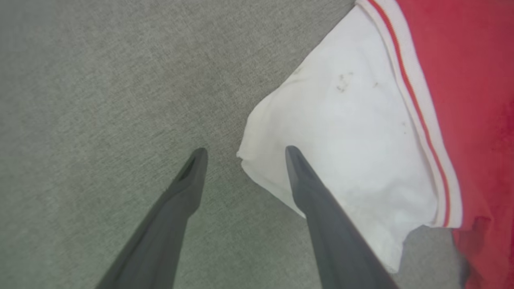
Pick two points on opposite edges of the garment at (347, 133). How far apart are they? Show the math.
Actual span ≈ 13.2 cm
Edges: (289, 76), (433, 219)
Span in the image = √((433 - 289)² + (219 - 76)²) = 203 px
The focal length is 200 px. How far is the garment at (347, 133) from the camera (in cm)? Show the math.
Depth = focal length × actual span / span in the image = 200 × 13.2 / 203 = 13.0 cm
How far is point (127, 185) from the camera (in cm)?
11.4
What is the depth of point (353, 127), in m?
0.121
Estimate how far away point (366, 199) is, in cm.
12.5
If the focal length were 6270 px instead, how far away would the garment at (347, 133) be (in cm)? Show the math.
Depth = focal length × actual span / span in the image = 6270 × 13.2 / 203 = 407.7 cm
